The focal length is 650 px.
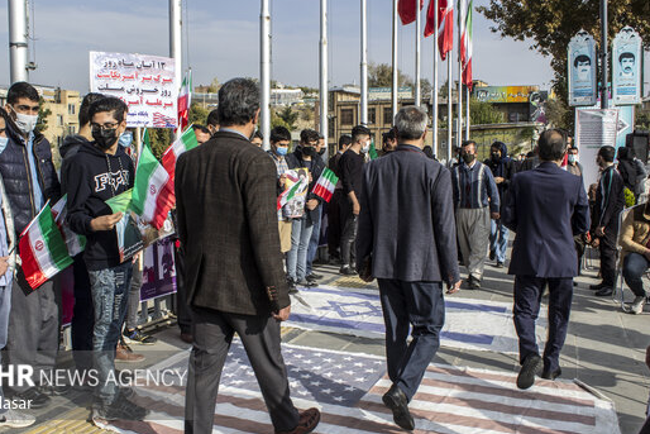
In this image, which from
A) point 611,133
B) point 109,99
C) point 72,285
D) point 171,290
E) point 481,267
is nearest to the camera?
point 109,99

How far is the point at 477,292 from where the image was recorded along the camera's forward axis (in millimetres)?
9083

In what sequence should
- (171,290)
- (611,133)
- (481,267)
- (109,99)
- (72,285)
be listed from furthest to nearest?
1. (611,133)
2. (481,267)
3. (171,290)
4. (72,285)
5. (109,99)

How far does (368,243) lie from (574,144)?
13016 millimetres

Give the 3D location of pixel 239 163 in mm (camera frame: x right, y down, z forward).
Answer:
(-464, -288, 3498)

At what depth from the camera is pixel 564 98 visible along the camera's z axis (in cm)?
2966

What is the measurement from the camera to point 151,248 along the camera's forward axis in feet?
22.0

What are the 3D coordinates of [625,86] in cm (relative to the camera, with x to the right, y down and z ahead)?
(750, -325, 1645)

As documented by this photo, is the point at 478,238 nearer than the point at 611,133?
Yes

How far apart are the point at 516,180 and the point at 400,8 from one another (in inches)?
616

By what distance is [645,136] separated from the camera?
46.0 ft

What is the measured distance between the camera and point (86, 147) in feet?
14.8

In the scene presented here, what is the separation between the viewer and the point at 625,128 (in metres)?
16.3

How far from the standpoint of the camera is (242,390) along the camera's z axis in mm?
5019

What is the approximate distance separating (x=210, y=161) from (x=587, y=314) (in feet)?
20.0

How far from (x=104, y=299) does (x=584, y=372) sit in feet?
13.6

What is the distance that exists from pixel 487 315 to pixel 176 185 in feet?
16.6

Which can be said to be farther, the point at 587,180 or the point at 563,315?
the point at 587,180

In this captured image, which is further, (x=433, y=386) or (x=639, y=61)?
(x=639, y=61)

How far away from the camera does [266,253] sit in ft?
11.6

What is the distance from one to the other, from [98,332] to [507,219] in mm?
3501

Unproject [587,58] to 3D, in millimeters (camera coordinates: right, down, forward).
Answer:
(6750, -4065, 16933)

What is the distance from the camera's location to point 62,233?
4.81 metres
